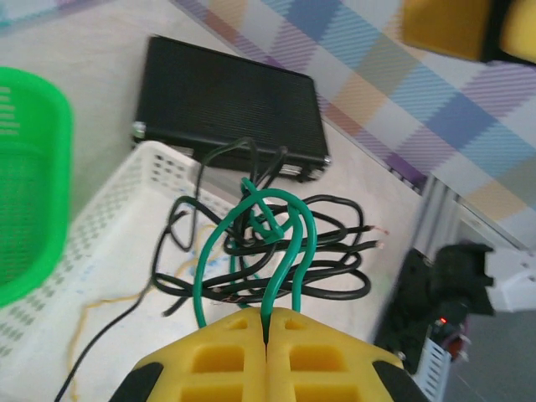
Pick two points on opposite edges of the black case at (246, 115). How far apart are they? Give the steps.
Real span ≈ 28.6 cm
Opposite edges: (141, 87), (324, 137)
Apparent span = √((324 − 141)² + (137 − 87)²) = 190 px
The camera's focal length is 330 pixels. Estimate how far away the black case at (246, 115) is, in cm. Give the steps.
Distance from the camera = focal length × real span / apparent span = 330 × 28.6 / 190 = 49.7 cm
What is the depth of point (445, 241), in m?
0.618
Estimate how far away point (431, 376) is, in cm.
46.9
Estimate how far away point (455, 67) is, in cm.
55.9
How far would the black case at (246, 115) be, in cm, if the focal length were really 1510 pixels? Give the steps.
Distance from the camera = focal length × real span / apparent span = 1510 × 28.6 / 190 = 227.3 cm
